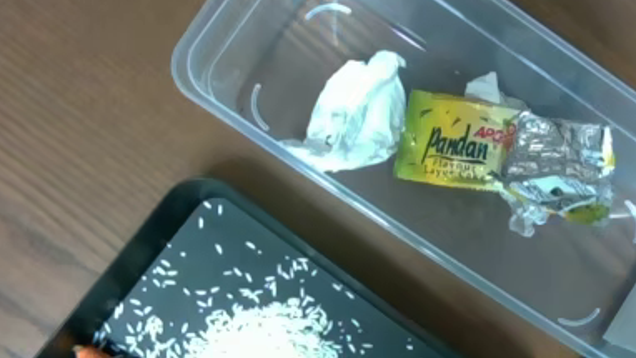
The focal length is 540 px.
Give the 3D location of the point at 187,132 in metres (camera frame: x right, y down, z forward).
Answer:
(-0.082, -0.030, 0.368)

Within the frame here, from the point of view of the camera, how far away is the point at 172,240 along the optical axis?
0.357 meters

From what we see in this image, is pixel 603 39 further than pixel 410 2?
Yes

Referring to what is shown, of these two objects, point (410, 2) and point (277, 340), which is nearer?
point (410, 2)

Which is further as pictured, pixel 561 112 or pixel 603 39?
pixel 603 39

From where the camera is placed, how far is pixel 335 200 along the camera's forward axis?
36.3 cm

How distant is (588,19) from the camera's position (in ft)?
1.227

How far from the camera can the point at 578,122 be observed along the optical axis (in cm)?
31.4

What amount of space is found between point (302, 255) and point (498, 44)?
0.179m

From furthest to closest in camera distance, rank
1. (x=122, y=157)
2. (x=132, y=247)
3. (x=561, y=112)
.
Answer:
(x=122, y=157)
(x=132, y=247)
(x=561, y=112)

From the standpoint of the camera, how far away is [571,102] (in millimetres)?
302

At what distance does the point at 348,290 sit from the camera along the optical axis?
0.353 m

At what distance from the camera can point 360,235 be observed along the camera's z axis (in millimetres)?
360

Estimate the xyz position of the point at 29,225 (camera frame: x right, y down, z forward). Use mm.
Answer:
(-176, 29, 364)

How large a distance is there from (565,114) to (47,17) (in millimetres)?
333

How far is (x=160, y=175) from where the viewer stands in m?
0.365

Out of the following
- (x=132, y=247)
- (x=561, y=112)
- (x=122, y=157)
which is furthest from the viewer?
(x=122, y=157)

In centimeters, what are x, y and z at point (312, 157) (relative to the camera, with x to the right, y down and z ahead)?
(-0.2, -1.3, 32.2)

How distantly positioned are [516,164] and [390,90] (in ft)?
0.289

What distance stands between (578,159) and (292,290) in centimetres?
19.4

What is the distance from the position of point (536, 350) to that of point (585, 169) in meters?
0.139

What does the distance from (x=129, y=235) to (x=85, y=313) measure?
0.052 m

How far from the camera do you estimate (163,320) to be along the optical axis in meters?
0.353
